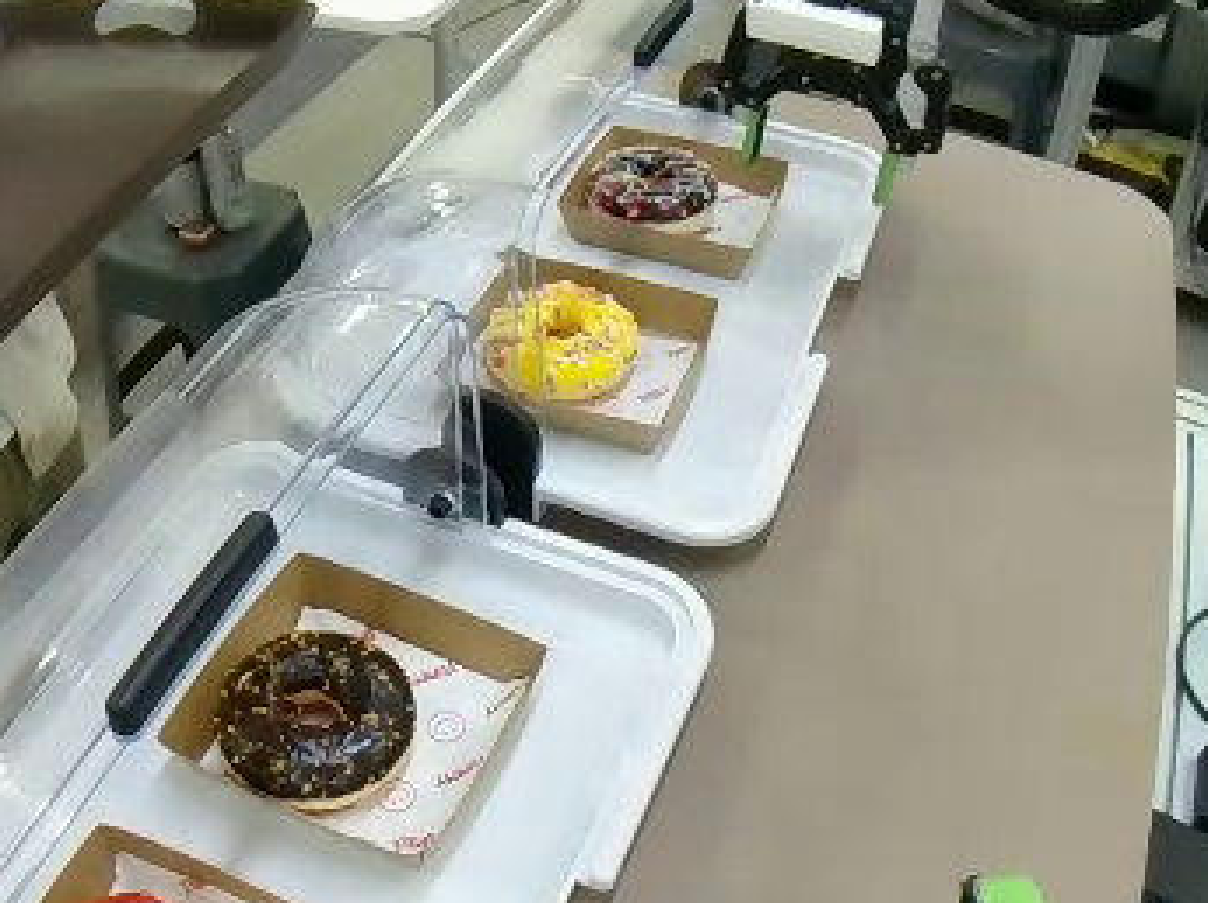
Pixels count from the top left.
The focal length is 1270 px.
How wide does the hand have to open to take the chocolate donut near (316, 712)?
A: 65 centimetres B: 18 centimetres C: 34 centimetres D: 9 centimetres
D
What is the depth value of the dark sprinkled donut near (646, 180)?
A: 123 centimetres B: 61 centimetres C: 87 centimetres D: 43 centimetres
C
